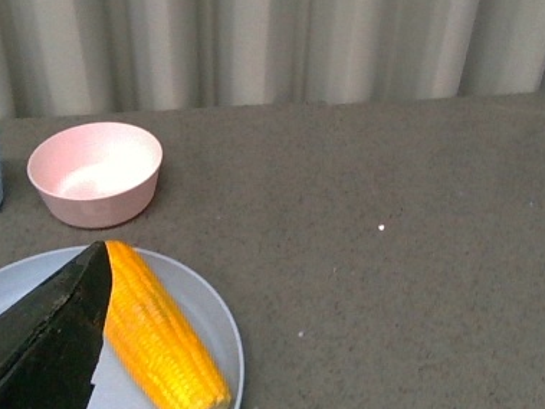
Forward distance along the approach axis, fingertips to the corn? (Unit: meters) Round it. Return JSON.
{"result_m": 0.17}
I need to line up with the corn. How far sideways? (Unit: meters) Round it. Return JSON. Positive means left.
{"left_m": 0.10}
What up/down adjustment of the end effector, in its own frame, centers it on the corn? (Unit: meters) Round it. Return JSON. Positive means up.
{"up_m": -0.22}
